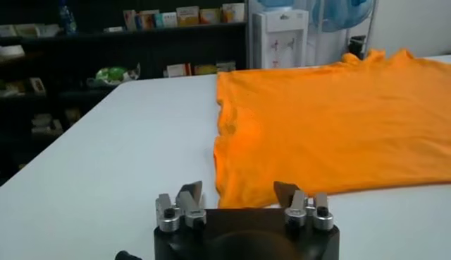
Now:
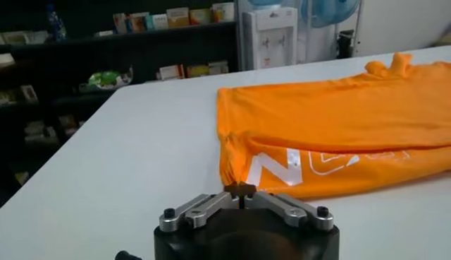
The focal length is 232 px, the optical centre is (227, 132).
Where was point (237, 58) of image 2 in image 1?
[245, 60]
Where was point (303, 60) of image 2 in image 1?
[312, 64]
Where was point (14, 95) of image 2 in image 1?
[23, 86]
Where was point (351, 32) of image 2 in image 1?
[363, 37]
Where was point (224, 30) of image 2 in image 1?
[232, 30]
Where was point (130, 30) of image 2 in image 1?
[139, 27]
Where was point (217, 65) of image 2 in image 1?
[225, 65]
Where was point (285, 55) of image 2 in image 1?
[294, 58]
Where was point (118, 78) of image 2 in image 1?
[125, 74]
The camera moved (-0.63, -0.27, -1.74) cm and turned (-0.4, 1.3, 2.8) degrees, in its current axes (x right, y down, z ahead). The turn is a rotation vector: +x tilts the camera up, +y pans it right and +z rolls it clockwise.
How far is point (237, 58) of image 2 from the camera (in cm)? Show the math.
In image 1: (245, 60)
Lens distortion: small
Corrected for the turn = (245, 60) rotated by (0.4, -1.3, -2.8) degrees = (236, 58)
Disparity in x = 236 - 237 = -1 px, too small to triangulate
Depth ≈ 187.8 cm
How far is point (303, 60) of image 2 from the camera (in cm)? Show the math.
In image 1: (312, 64)
Lens distortion: small
Corrected for the turn = (312, 64) rotated by (0.4, -1.3, -2.8) degrees = (303, 59)
Disparity in y = 59 - 60 = -1 px, too small to triangulate
Depth ≈ 195.2 cm
